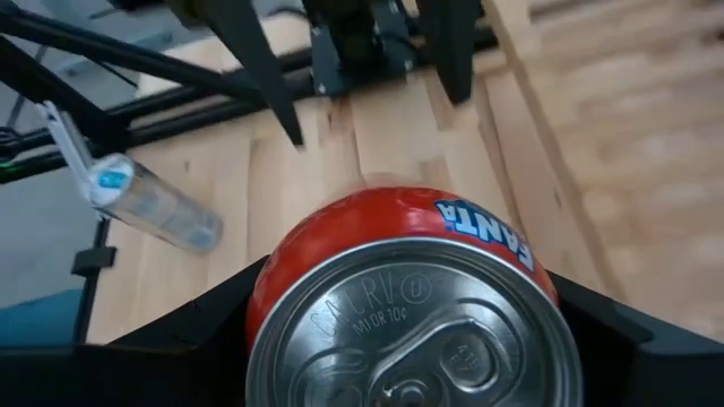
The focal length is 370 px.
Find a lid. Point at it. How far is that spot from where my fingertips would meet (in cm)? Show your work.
Where the fingertips would meet: at (393, 268), depth ~ 10.9 cm
Lid: at (415, 326), depth ~ 6.2 cm
Ahead = object depth - fingertip depth = 6.2 - 10.9 = -4.7 cm
Right of the fingertips ~ -0.1 cm
Down from the fingertips ~ 0.2 cm
Total distance = sqrt(ahead**2 + right**2 + down**2) = sqrt((-4.7)**2 + (-0.1)**2 + 0.2**2) = 4.7 cm
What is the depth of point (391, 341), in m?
0.062
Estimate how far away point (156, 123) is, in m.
0.500
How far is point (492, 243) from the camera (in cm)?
6.6
